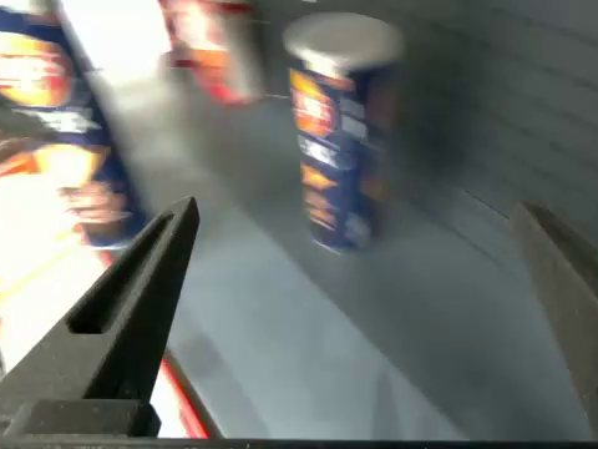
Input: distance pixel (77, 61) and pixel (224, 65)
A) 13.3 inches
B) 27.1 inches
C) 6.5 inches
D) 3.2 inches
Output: A)
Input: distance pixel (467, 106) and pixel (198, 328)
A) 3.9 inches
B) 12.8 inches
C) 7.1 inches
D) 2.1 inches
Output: B)
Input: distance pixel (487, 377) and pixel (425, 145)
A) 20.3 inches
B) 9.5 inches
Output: B)
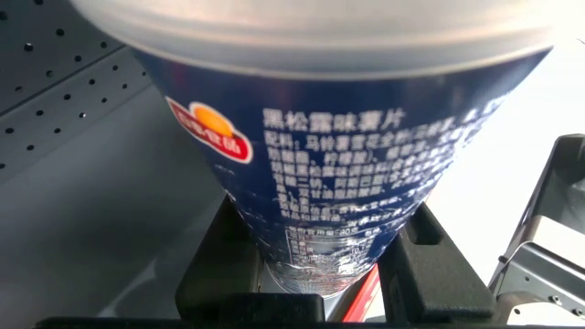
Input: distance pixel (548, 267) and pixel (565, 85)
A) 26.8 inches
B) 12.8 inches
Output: B)
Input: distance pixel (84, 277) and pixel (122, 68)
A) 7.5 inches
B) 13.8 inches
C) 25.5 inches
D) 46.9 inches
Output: A)
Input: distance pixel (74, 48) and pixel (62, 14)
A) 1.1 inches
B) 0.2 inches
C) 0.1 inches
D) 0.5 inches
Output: A)
